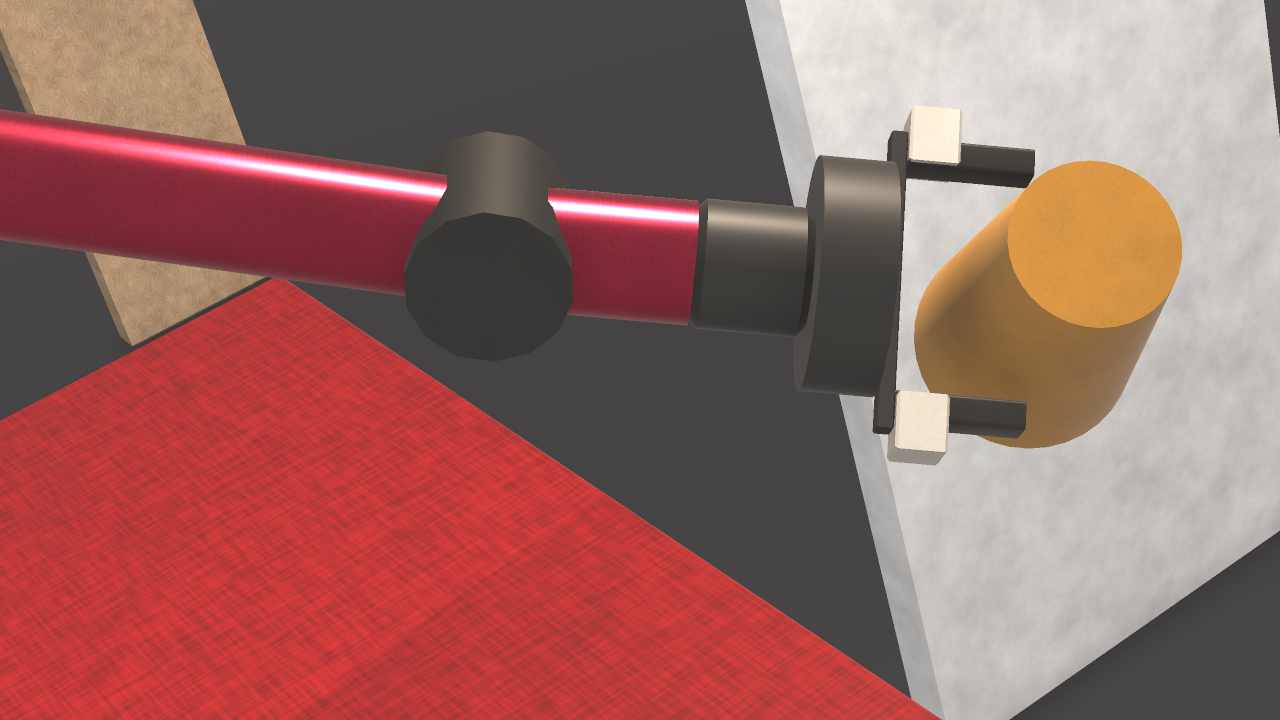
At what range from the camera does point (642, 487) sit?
118.94 inches

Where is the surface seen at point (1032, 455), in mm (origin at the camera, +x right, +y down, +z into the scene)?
(392, 95, 2374)

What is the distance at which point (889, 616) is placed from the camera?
105.60 inches

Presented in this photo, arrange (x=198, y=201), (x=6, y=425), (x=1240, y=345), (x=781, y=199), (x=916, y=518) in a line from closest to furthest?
(x=198, y=201) < (x=6, y=425) < (x=916, y=518) < (x=1240, y=345) < (x=781, y=199)

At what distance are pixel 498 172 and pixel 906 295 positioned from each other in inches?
56.46

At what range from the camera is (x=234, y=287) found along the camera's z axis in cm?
375.0

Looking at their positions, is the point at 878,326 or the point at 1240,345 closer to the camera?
the point at 878,326

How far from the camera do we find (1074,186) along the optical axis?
2.541 ft

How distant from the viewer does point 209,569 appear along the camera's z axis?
144.2 cm

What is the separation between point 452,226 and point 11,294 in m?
3.326

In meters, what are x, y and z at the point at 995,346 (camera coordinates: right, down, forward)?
(0.120, -0.005, 0.805)

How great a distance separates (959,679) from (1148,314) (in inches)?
66.84

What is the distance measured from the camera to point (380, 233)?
79.1cm

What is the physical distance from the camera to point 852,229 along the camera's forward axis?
0.784 m

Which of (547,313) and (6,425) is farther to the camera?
(6,425)

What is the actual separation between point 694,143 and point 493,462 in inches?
94.09

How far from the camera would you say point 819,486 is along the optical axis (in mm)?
2929

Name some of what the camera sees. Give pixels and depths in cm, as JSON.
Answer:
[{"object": "cup", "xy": [1053, 300], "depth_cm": 76.3}]
